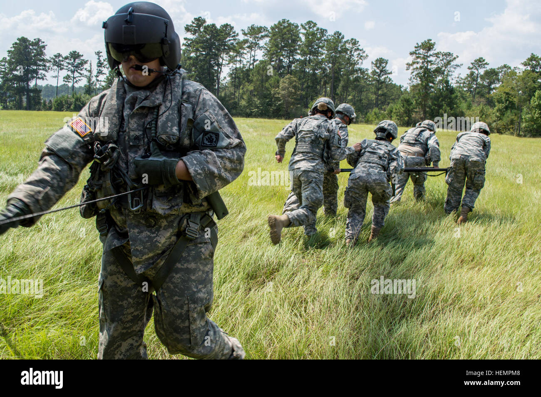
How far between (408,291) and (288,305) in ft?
4.62

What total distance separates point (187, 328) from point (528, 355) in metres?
2.74

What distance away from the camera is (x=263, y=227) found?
5152 millimetres

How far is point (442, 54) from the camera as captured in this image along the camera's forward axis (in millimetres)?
52531

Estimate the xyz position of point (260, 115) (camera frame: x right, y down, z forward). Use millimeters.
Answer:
(-1649, -13492, 55656)

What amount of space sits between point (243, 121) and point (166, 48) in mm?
34434

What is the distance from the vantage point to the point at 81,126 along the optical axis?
1906 millimetres

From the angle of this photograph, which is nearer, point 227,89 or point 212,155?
point 212,155

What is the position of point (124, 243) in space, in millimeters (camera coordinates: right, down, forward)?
(-852, 264, 2010)

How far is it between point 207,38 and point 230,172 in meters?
60.8

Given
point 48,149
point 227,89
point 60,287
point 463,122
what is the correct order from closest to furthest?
point 48,149
point 60,287
point 463,122
point 227,89

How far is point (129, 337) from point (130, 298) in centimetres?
24

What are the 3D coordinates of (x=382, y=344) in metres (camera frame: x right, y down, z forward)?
(0.93, 1.21, 2.85)

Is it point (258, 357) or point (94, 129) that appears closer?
point (94, 129)

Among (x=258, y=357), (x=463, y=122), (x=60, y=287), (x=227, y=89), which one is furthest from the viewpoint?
(x=227, y=89)

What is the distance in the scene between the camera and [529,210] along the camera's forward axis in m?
6.80

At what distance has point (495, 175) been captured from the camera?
35.8 feet

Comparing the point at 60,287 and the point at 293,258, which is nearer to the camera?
the point at 60,287

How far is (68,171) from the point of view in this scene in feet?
6.20

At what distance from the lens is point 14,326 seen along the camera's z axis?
2.74m

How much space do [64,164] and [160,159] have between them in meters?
0.53

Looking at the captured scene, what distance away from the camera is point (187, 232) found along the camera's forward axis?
1.96 m

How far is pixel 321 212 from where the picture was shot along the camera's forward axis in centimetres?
629
